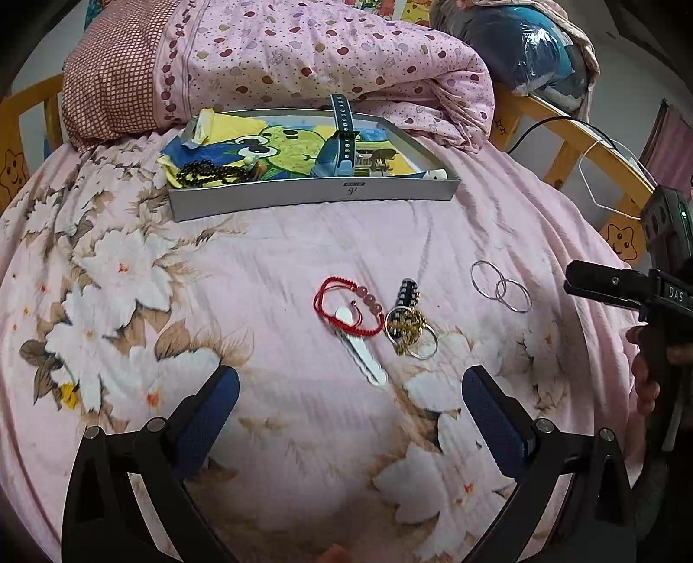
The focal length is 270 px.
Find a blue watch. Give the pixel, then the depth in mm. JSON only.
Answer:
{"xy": [344, 139], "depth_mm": 232}

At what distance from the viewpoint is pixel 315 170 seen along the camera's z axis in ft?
0.898

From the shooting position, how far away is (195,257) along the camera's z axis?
0.591ft

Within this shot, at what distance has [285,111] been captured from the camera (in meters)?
0.362

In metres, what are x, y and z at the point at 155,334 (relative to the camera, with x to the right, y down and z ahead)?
(-0.123, 0.028, 0.136)

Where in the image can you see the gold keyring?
[407, 327]

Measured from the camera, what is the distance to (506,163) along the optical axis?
453 millimetres

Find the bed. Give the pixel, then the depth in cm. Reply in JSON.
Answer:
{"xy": [282, 260], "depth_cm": 19.7}

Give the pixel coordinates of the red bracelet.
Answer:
(347, 305)

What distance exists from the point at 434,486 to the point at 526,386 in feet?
0.374

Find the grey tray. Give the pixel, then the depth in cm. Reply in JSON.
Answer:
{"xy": [312, 193], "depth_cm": 24.5}

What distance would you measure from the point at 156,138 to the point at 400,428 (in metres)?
0.516

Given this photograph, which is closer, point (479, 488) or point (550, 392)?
point (479, 488)

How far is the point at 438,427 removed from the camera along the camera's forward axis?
140 millimetres

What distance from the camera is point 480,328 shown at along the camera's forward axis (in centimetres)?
19.7

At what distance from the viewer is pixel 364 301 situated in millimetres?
192

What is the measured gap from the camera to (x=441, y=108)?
1.555 ft

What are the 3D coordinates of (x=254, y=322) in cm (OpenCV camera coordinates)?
(-5.8, 1.9, 15.9)

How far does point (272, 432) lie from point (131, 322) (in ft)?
0.396

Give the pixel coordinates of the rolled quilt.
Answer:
[303,56]

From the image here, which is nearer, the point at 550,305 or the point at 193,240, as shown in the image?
the point at 193,240

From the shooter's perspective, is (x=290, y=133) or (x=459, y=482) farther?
(x=290, y=133)

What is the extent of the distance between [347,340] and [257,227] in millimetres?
125
